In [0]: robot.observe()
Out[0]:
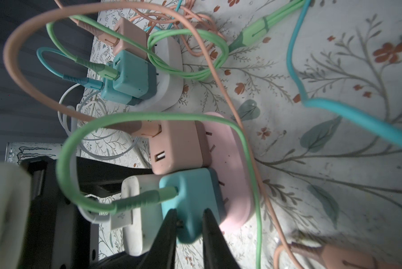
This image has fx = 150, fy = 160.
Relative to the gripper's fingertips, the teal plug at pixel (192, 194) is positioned 0.2 centimeters right, 0.9 centimeters up and 0.9 centimeters forward.
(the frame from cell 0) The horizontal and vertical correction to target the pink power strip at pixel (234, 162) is 3.7 centimeters right and 1.1 centimeters up.
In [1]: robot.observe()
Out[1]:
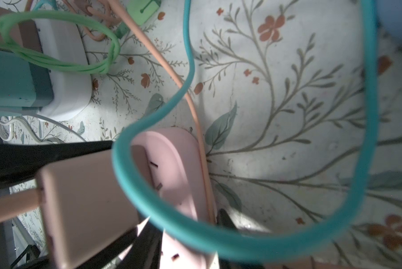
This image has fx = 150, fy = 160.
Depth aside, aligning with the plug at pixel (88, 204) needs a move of 4.3 centimeters left and 3.3 centimeters up.
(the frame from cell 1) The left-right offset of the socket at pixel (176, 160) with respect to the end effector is 0.7 centimeters left.
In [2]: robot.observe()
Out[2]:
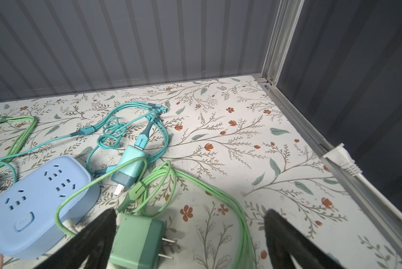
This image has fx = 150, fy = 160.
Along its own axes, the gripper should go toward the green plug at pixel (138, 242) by 5.0 centimeters left and 7.2 centimeters down.
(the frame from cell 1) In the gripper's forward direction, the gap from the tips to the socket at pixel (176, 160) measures 1.1 centimeters.
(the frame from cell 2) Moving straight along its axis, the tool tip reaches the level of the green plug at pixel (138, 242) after 2.6 centimeters.
